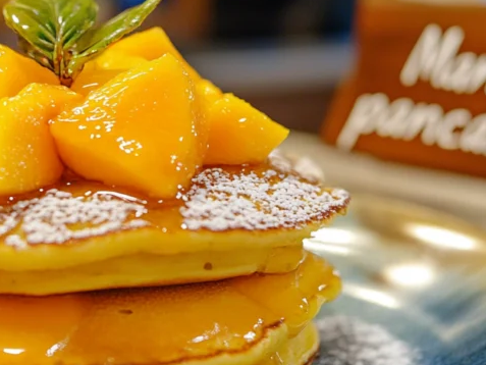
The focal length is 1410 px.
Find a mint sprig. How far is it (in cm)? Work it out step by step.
Pixel: (67, 24)
Edge pixels: (7, 24), (147, 16)
Size in the image = sqrt((147 - 7)**2 + (24 - 16)**2) = 140 px
Real size ~ 3.2 cm
Depth = focal length * real size / size in the image = 1410 * 3.2 / 140 = 32.2 cm
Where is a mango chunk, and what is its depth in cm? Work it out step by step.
Pixel: (136, 131)
Edge pixels: (61, 156), (197, 108)
Size in the image = sqrt((197 - 61)**2 + (156 - 108)**2) = 144 px
Real size ~ 3.1 cm
Depth = focal length * real size / size in the image = 1410 * 3.1 / 144 = 30.4 cm
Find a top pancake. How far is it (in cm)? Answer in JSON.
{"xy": [96, 227], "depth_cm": 29.1}
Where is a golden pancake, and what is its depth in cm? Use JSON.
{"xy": [72, 341], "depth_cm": 29.9}
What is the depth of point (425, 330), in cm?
34.8
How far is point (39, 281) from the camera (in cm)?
29.9
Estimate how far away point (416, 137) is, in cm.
49.3
